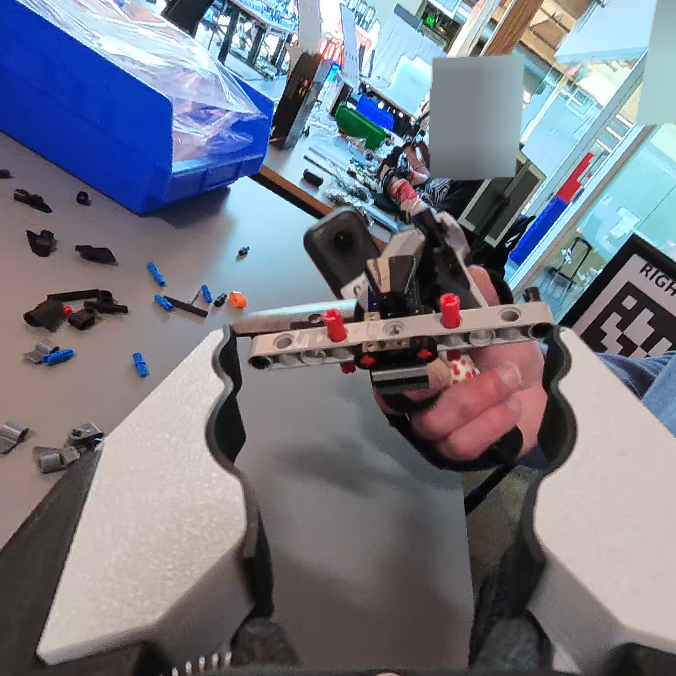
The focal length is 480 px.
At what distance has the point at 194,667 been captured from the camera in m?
0.066

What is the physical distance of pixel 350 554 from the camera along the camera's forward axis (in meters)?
0.259

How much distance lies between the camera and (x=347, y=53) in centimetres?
310.2

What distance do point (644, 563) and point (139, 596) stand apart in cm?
6.9

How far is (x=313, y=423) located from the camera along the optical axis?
13.06 inches

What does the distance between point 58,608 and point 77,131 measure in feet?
1.410

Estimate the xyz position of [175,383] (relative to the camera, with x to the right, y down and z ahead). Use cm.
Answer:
(-3.4, 1.1, 10.9)

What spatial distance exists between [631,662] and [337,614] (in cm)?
20.5

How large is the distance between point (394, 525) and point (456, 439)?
0.245 feet

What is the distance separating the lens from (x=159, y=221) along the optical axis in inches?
17.72

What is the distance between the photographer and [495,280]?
0.843ft

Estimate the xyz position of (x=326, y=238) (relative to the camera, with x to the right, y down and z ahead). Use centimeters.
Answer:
(-0.5, -6.7, 34.2)

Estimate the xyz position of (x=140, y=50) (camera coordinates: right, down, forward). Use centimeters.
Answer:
(-15.4, -22.8, 42.6)

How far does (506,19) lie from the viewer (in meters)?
3.479

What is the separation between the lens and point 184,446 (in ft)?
0.298

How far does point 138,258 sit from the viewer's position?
39.0 centimetres
